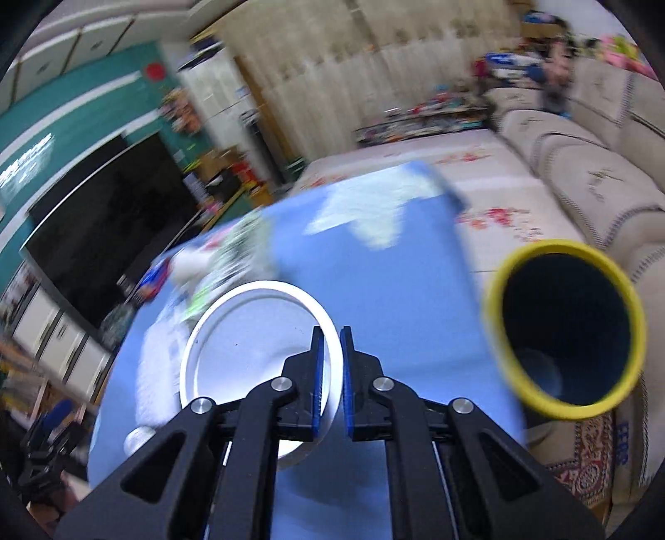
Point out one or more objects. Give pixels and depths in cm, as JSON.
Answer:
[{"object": "white plastic cup", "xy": [249, 332], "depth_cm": 14.5}]

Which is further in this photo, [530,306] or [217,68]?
[217,68]

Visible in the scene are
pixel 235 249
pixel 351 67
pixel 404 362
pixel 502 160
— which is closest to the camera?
pixel 404 362

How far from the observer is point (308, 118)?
7.885ft

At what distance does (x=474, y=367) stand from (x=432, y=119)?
240.8cm

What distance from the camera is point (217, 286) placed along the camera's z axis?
0.768 ft

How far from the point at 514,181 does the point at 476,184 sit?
237mm

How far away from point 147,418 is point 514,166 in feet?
6.050

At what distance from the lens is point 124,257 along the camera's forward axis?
4.387 ft

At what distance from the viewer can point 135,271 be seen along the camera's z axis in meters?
1.406

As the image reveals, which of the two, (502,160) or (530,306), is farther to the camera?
(502,160)

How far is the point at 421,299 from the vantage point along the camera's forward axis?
0.741 feet

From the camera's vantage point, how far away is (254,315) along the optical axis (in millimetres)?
145

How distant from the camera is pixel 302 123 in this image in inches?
96.70

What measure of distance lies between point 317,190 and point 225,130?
2.355 m

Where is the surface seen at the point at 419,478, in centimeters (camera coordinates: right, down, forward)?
(2.0, 4.6, 4.0)

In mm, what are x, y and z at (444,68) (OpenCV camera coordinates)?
(1126, -2000, 1723)

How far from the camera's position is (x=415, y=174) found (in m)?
0.356
